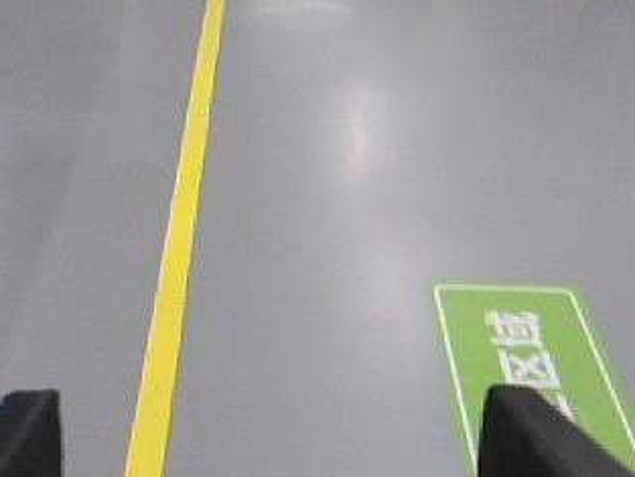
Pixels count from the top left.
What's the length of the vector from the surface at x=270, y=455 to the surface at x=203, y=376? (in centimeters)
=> 19.4 centimeters
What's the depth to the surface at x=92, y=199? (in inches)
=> 79.4 inches
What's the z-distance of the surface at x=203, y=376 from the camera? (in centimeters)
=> 156.8 centimeters
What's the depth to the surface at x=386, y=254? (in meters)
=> 1.910 meters
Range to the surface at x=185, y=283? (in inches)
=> 70.5 inches
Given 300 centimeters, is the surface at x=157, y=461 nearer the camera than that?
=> yep
